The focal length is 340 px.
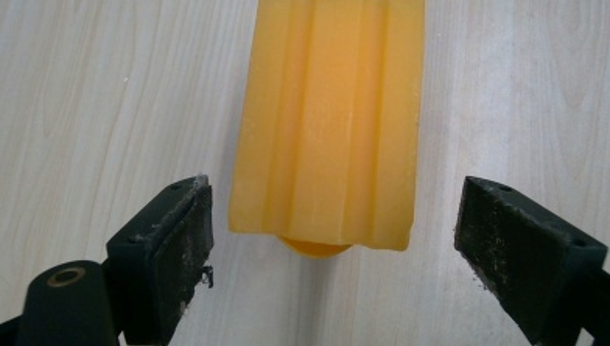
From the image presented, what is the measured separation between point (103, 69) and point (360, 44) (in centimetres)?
20.3

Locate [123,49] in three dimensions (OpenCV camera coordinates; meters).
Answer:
(-0.133, -0.091, 0.247)

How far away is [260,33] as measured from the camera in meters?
0.142

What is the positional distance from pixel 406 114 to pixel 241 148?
6.5 centimetres

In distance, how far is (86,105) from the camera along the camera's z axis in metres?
0.242

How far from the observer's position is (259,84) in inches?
5.38

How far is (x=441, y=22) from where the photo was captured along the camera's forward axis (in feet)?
0.728

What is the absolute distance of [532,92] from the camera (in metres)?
0.208

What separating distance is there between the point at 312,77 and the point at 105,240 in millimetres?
182

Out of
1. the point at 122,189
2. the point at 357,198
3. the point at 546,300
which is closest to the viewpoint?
the point at 546,300

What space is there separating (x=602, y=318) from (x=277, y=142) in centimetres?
10.4

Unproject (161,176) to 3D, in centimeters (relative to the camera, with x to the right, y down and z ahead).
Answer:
(-9.7, 0.3, 22.7)

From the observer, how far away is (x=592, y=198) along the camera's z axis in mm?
195

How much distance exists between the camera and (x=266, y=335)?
20.2 cm

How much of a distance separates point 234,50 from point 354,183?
157 millimetres

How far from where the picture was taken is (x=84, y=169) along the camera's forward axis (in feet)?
0.768

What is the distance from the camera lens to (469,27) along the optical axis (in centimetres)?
21.9

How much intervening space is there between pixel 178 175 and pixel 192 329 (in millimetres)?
98

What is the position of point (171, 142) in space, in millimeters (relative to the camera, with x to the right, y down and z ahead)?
(-91, -21, 230)

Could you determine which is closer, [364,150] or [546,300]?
[546,300]

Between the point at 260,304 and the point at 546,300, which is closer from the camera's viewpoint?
the point at 546,300

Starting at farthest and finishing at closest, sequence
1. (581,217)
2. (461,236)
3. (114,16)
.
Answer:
(114,16) > (581,217) > (461,236)

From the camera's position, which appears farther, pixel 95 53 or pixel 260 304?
pixel 95 53
